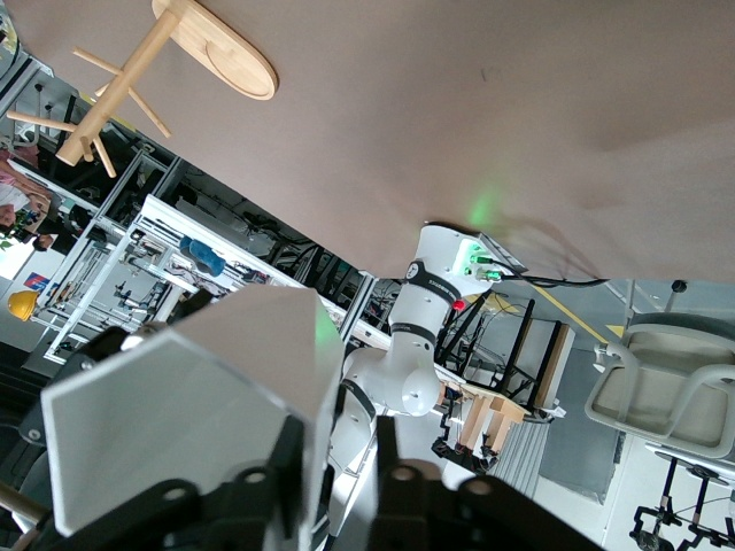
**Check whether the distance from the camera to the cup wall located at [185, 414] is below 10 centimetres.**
No

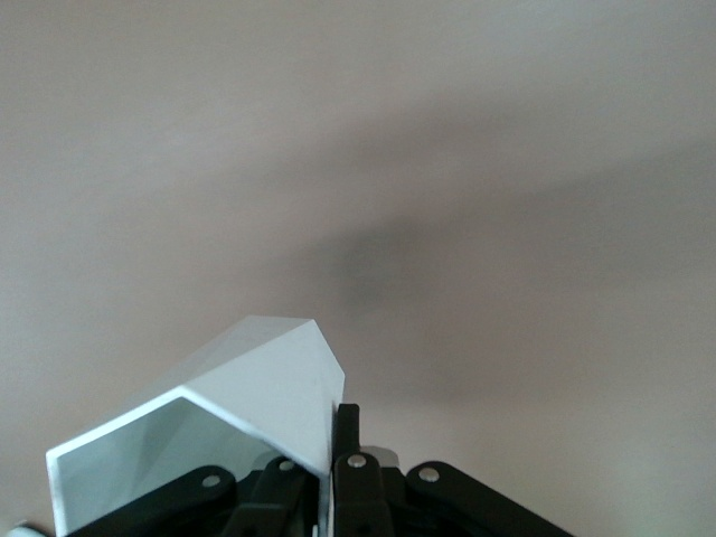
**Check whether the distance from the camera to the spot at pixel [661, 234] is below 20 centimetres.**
No

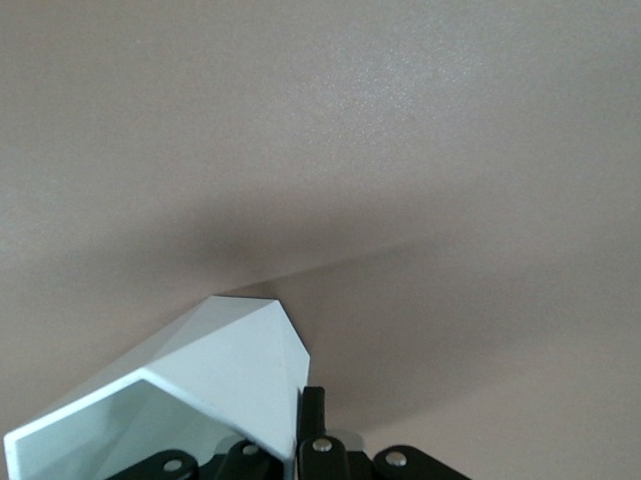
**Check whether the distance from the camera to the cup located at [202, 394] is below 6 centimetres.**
No

